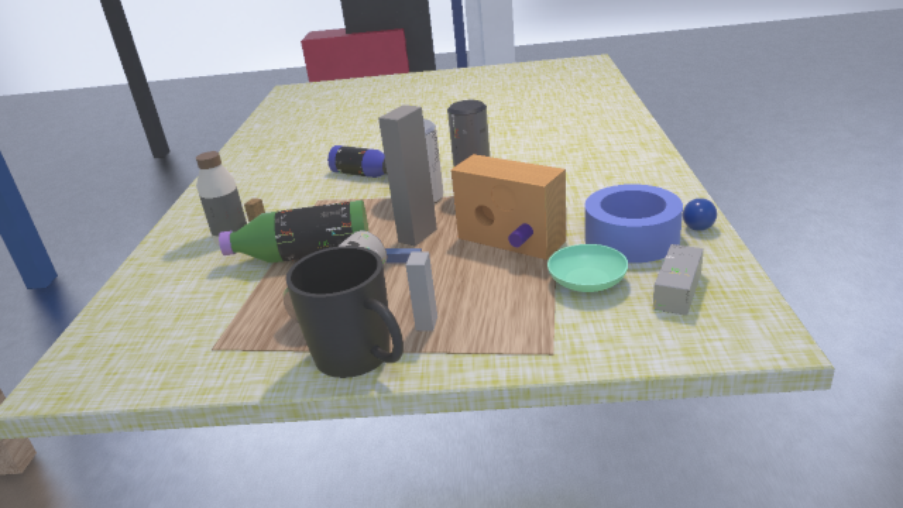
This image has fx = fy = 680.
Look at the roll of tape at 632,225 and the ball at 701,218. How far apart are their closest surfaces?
0.3 inches.
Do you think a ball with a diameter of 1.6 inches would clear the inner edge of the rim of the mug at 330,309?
Yes.
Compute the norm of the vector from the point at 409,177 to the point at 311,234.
5.5 inches.
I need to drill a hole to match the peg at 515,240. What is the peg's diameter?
0.7 inches.
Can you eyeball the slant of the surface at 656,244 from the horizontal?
90 deg.
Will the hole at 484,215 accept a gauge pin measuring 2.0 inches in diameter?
No.
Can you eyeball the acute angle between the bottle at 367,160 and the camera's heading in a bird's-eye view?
58 deg.
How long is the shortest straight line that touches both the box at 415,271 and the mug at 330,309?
0.9 inches.
